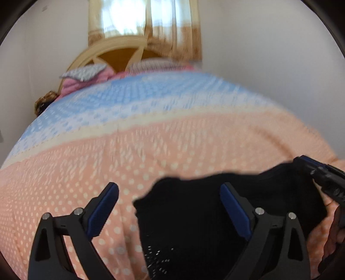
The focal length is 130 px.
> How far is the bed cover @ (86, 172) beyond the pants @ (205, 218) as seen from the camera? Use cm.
about 12.1 centimetres
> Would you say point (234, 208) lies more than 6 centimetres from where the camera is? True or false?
true
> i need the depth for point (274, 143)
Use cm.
about 24.4 centimetres
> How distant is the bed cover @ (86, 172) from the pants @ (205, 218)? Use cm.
about 24.4 centimetres
